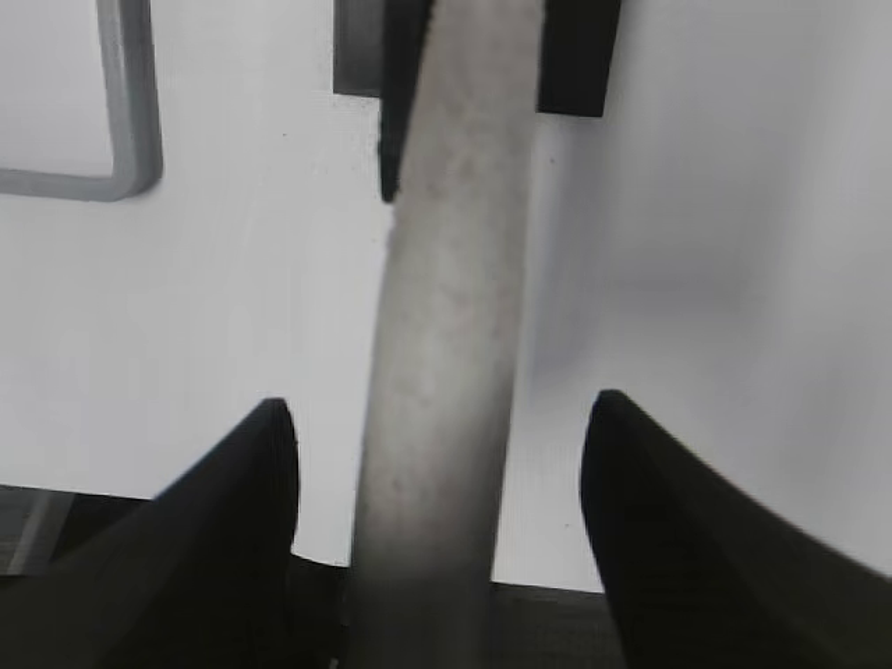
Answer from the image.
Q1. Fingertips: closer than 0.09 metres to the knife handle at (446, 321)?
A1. yes

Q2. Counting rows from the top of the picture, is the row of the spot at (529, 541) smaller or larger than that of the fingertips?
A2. larger

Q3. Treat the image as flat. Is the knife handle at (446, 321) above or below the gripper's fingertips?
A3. above

